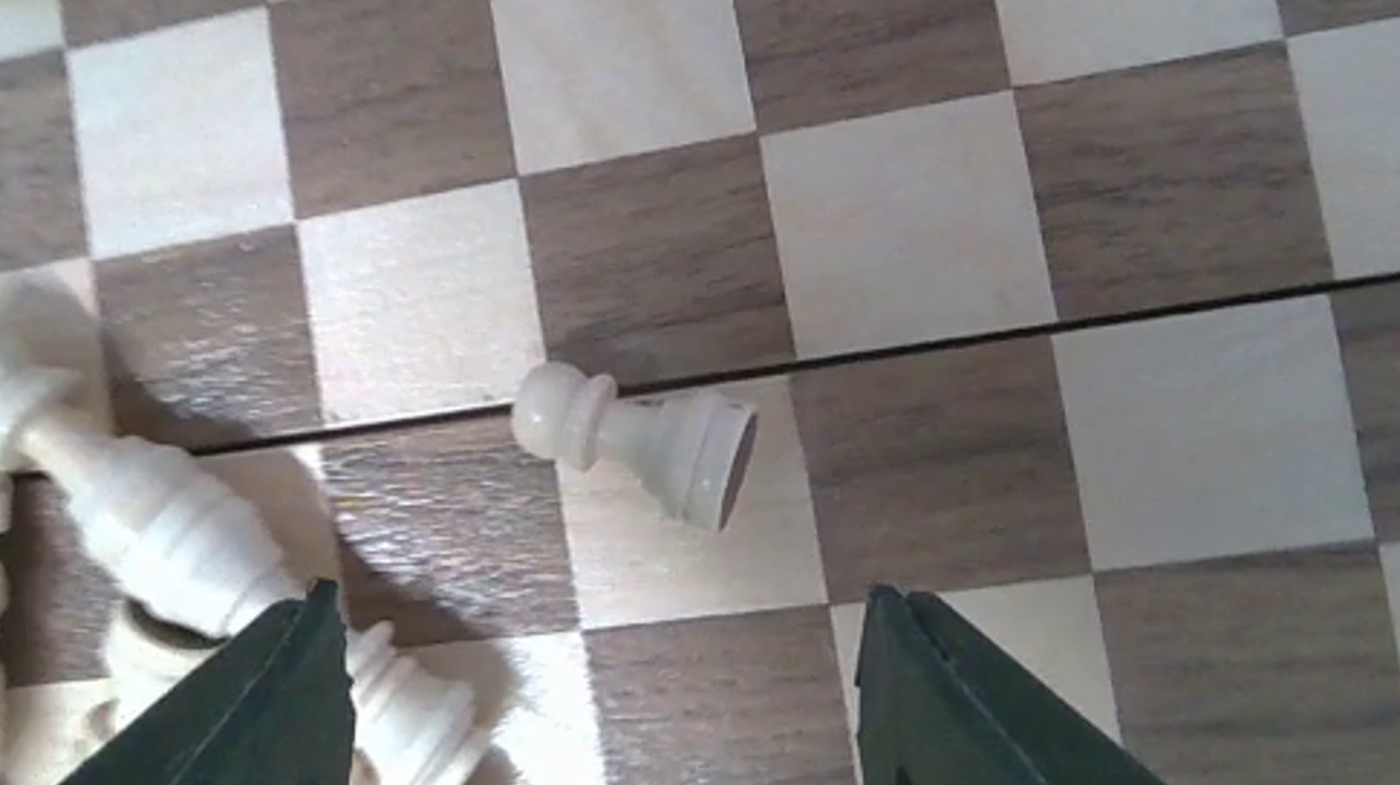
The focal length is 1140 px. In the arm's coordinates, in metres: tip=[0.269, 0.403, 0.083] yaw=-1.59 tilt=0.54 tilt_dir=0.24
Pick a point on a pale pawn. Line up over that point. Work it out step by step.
Pale pawn: pixel (688, 443)
Going straight down, the gripper lands at: (656, 552)
Gap right in the picture ≈ 0.005 m
Gap up in the picture ≈ 0.015 m
Picture right, in the arm's axes = (cos(yaw), sin(yaw)) = (cos(-1.59), sin(-1.59)) = (-0.019, -1.000)
Picture up, in the arm's axes = (-sin(yaw), cos(yaw)) = (1.000, -0.019)
Move = gap right · picture right + gap up · picture up = 0.005 · (-0.019, -1.000) + 0.015 · (1.000, -0.019) = (0.015, -0.005) m
Target = tip + move = (0.269, 0.403) + (0.015, -0.005) = (0.284, 0.398) m
Length of the move = √(0.015² + (-0.005)²) = 0.016 m
Lined up before moving (within 0.02 m)? 0.016 < 0.02, so yes
